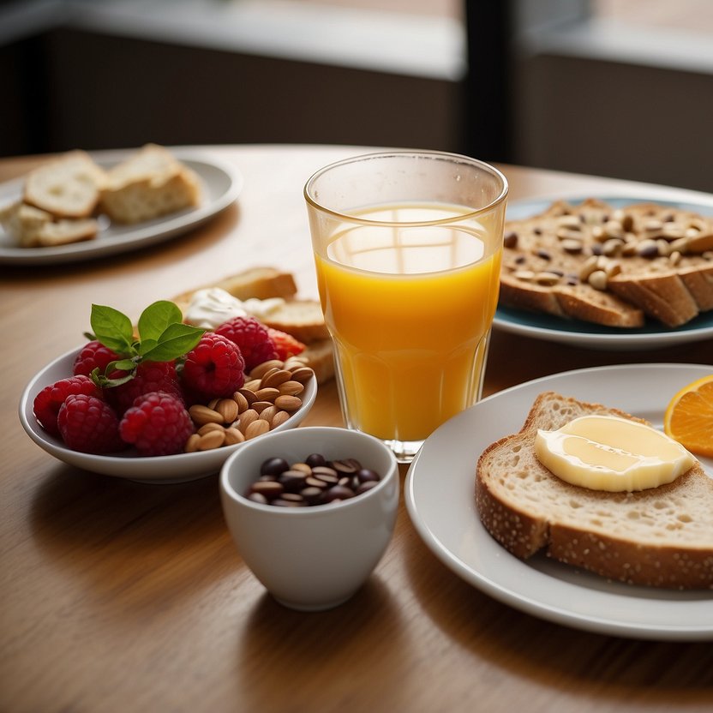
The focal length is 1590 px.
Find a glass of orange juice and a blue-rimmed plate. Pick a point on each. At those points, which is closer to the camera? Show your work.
Glass of orange juice: at (406, 284), depth ≈ 69.1 cm
Blue-rimmed plate: at (698, 325), depth ≈ 81.9 cm
Compare the depths: 69.1 < 81.9
Closer: glass of orange juice
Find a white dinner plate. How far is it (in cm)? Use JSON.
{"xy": [670, 609], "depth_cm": 60.1}
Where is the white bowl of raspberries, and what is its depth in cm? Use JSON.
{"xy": [164, 395], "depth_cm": 66.3}
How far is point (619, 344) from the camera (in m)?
0.795
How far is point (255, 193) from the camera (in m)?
1.041
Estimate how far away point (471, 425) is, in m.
0.709
